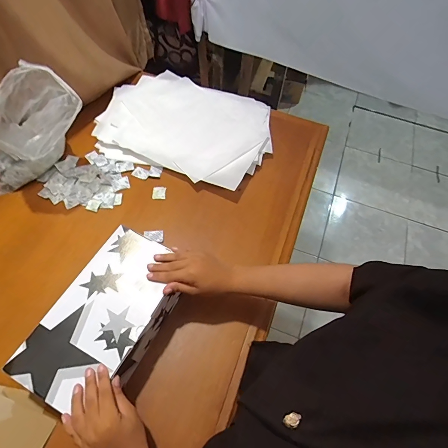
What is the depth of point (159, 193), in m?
0.74
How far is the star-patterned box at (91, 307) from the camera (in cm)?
52.8
